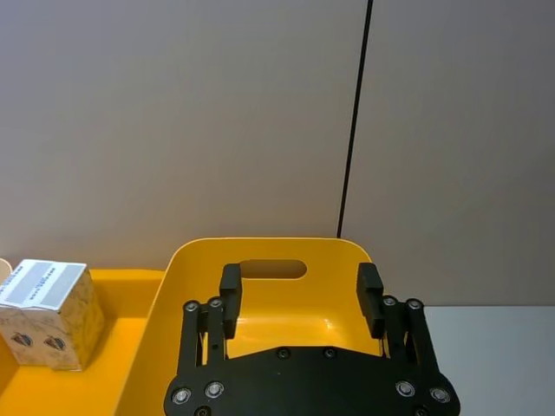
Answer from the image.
Input: How much farther from the viewer is the surface at column 536, row 284 than the surface at column 126, row 63? Measure in inches. Return JSON.
Output: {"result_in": 6.0}
Input: How much farther from the viewer is the surface at column 92, row 274 than the surface at column 160, row 46? Measure in inches. Return JSON.
Output: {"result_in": 4.6}
Input: How much farther from the viewer is the surface at column 88, row 338 than the surface at column 414, row 391? Measure in inches. Return JSON.
Output: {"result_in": 10.1}
Input: In the actual world, the surface at column 414, row 391 is how far from the surface at column 92, row 274? Measure in inches. Return JSON.
Output: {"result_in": 14.9}
Input: How far off is the surface at column 500, row 306 from whoever took this picture? Measure in inches. Return JSON.
Output: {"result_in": 17.8}
